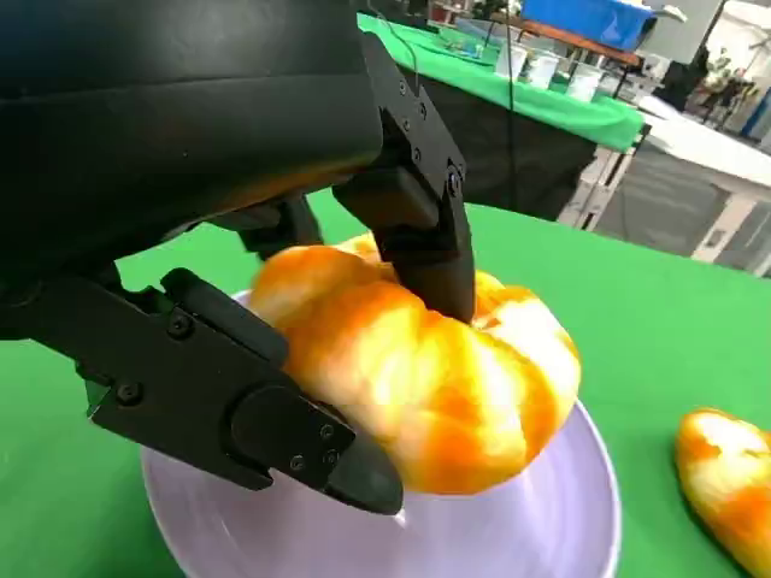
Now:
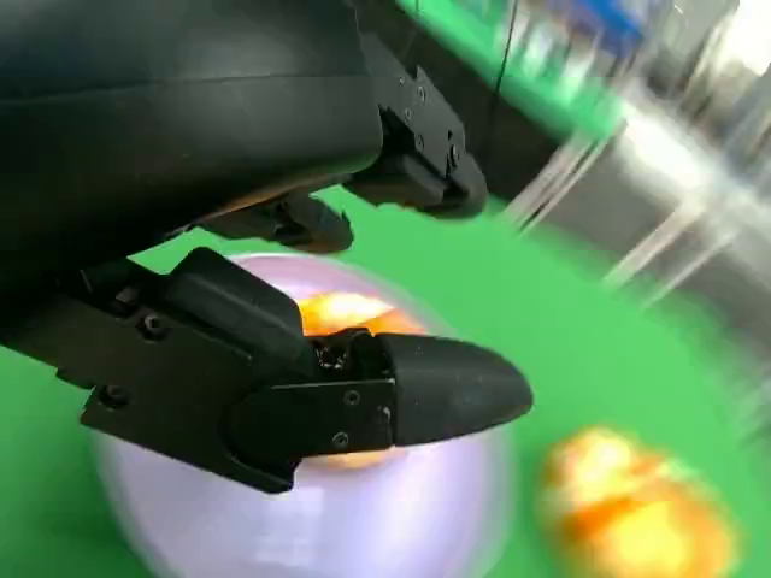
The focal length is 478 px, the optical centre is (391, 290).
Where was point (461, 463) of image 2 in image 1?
[567, 453]
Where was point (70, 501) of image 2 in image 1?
[112, 558]
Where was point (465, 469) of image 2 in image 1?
[573, 459]
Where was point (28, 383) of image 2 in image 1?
[61, 438]
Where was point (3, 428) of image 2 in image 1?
[35, 487]
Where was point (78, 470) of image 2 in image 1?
[119, 522]
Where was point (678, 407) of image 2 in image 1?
out of view
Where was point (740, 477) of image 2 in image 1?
out of view
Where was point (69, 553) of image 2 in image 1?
out of view
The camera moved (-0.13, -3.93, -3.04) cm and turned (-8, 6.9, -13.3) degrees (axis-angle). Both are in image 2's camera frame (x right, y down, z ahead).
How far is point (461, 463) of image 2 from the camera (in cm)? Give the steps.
In image 1: (567, 453)
Lens distortion: small
With the camera's turn undone = (567, 453) rotated by (8, -6.9, 13.3) degrees = (468, 405)
Disparity in y = 405 − 463 = -58 px
Pixels from centre = 405 − 290 = 115 px
Depth = (focal length × move down − pixels from centre × move ahead) / disparity = (478 × (-3.93) − 115 × (-3.04)) / (-58) = (-1878.54 − (-349.6)) / (-58) = -1528.94 / (-58) = 26.4 cm
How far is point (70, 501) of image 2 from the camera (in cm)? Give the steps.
In image 1: (112, 558)
Lens distortion: small
With the camera's turn undone = (112, 558) rotated by (8, -6.9, 13.3) degrees = (-1, 418)
Disparity in y = 418 − 501 = -83 px
Pixels from centre = 418 − 290 = 128 px
Depth = (focal length × move down − pixels from centre × move ahead) / disparity = (478 × (-3.93) − 128 × (-3.04)) / (-83) = (-1878.54 − (-389.12)) / (-83) = -1489.42 / (-83) = 17.9 cm
